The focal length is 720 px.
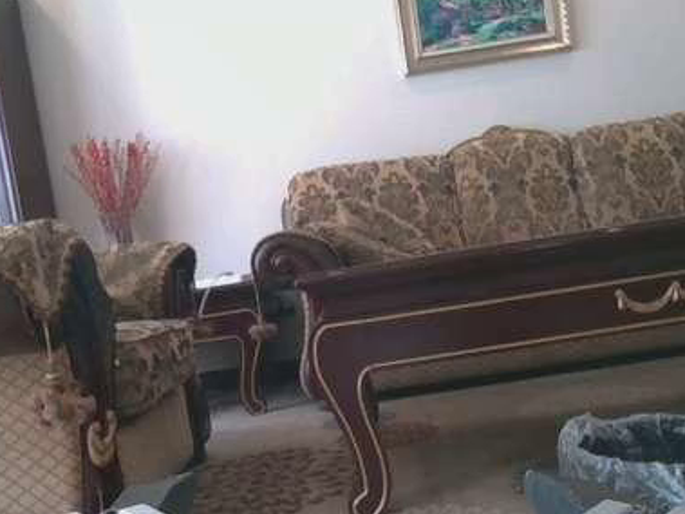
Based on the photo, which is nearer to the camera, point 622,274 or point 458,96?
point 622,274

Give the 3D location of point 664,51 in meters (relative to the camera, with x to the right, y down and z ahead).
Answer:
(1.522, -0.965, 3.489)

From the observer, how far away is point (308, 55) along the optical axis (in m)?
3.486

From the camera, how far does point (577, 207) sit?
124.47 inches

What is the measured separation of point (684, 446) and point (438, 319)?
0.568 metres

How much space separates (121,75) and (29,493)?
2.684 metres

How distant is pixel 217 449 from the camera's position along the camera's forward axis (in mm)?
2170

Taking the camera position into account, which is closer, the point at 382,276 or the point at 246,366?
the point at 382,276

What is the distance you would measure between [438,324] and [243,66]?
2424 millimetres

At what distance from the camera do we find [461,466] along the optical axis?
5.465 feet

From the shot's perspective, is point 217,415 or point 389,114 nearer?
point 217,415

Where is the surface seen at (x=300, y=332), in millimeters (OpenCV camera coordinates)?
(-168, 306, 2862)

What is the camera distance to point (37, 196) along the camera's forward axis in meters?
3.283

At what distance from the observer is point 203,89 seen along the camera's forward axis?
3484 mm

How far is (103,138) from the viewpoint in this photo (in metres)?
3.475

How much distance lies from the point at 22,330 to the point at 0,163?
2.263 meters

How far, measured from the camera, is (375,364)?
1.396m
